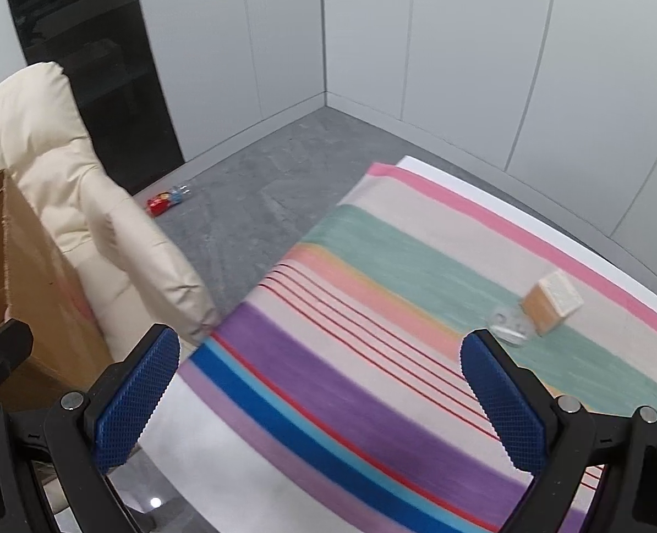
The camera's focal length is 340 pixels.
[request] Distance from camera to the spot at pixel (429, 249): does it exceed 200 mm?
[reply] yep
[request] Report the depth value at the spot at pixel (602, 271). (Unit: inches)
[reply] approximately 14.6 in
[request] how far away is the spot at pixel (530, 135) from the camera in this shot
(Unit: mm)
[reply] approximately 903 mm
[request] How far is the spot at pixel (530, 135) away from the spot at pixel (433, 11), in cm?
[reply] approximately 51.5 cm
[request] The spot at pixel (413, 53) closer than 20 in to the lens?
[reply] nope
